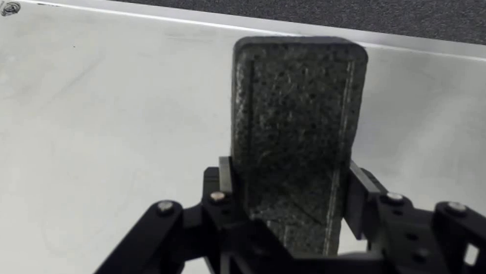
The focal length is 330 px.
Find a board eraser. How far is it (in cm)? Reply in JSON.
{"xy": [298, 74], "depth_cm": 13.6}
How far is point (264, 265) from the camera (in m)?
0.09
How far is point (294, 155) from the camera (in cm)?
14.6
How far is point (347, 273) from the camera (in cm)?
8.9
